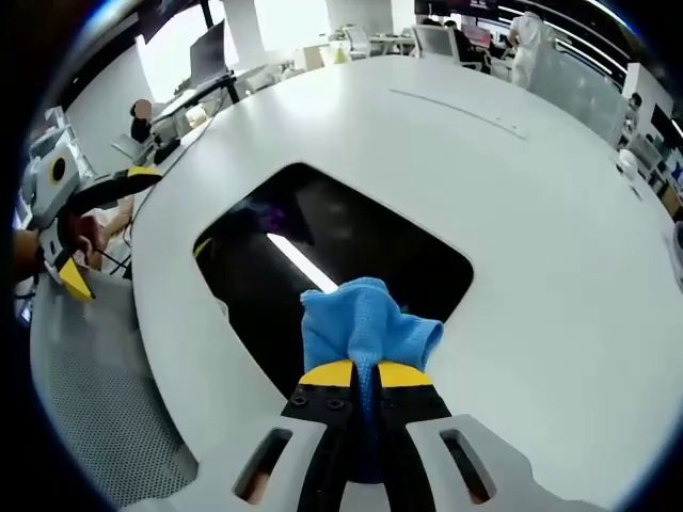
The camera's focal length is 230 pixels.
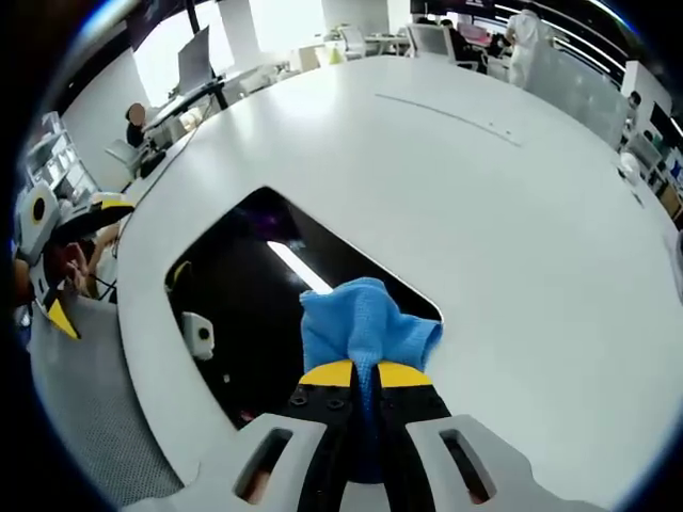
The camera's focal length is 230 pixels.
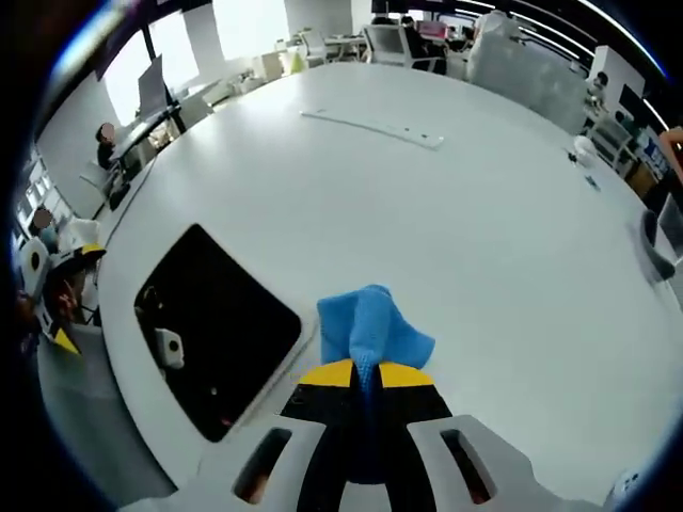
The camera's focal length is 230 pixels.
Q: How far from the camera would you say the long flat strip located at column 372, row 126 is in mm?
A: approximately 349 mm
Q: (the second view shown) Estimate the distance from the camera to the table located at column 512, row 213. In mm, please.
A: approximately 182 mm
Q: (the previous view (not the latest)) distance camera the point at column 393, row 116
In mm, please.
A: approximately 301 mm
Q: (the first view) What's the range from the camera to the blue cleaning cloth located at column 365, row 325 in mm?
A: approximately 116 mm
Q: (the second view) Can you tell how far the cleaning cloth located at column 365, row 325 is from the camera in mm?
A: approximately 113 mm
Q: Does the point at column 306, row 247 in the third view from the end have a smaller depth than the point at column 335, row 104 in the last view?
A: yes
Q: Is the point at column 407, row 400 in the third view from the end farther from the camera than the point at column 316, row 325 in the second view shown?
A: no
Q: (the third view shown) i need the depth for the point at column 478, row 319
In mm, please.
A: approximately 177 mm
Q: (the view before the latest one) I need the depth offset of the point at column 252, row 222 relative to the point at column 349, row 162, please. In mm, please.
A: approximately -38 mm
